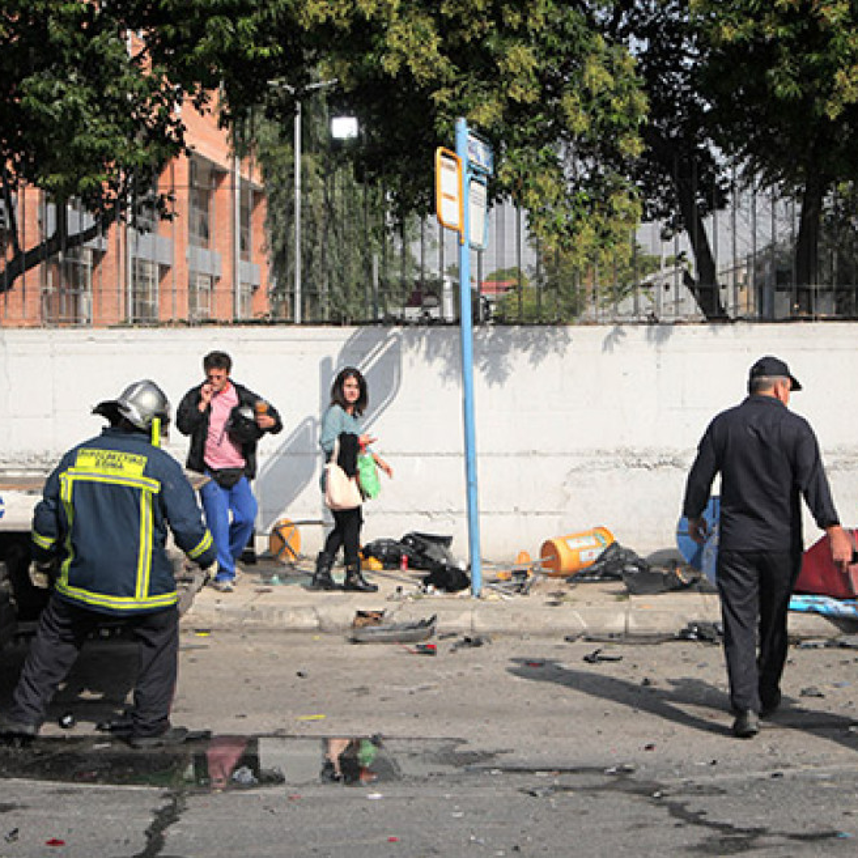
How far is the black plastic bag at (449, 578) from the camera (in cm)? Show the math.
Endpoints: (422, 578), (470, 585)
Real size ≈ 36.3 cm
Apparent size = √((470 − 422)² + (585 − 578)²) = 49 px
Focal length ≈ 1410 px
Depth = focal length × real size ÷ apparent size = 1410 × 36.3 ÷ 49 = 1044.6 cm
